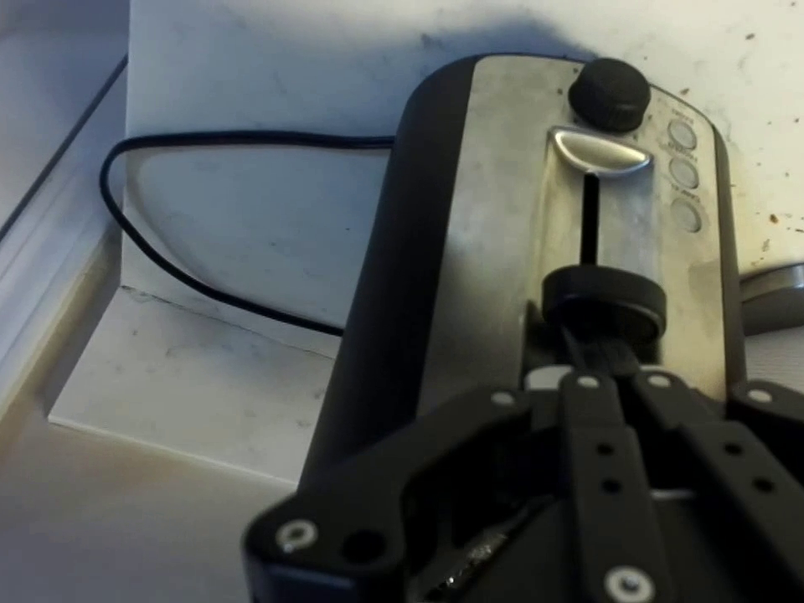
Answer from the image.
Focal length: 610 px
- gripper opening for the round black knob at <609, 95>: 2.7 centimeters
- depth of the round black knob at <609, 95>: 21.5 centimeters
